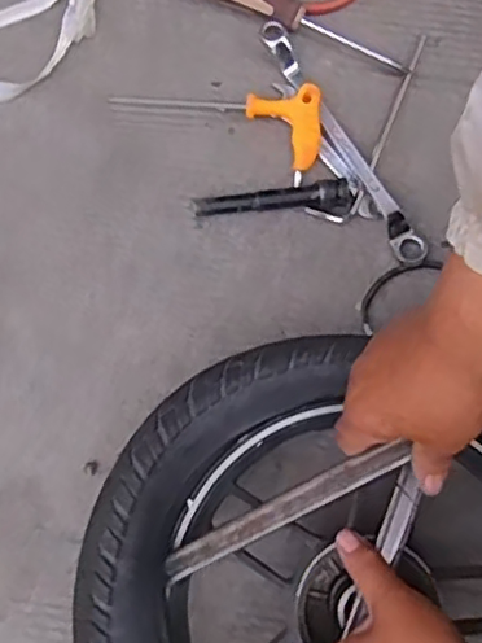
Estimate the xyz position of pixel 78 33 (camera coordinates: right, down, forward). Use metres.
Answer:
(-0.134, -0.238, 0.598)

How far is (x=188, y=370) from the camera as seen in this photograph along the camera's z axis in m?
0.574

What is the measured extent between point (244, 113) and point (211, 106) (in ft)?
0.093

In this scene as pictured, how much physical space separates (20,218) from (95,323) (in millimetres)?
104

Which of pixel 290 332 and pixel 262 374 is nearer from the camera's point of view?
pixel 262 374

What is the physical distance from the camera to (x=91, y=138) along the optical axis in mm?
595

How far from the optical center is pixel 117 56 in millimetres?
606

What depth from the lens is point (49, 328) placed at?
0.571 meters

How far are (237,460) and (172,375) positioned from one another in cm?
9.7

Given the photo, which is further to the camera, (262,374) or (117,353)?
(117,353)

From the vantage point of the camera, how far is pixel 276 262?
0.588 metres

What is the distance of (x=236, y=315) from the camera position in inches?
22.83

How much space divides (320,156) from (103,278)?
7.88 inches

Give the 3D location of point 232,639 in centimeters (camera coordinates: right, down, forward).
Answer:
(-0.6, 22.7, 55.5)

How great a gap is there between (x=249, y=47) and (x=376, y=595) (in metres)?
0.427

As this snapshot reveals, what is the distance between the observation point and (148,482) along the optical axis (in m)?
0.478

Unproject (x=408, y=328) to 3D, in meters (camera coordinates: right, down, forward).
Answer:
(0.089, 0.003, 0.398)

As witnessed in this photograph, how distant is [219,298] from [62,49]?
24.4 centimetres

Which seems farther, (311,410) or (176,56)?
(176,56)

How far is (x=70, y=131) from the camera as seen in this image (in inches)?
23.35

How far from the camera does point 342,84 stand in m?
0.610
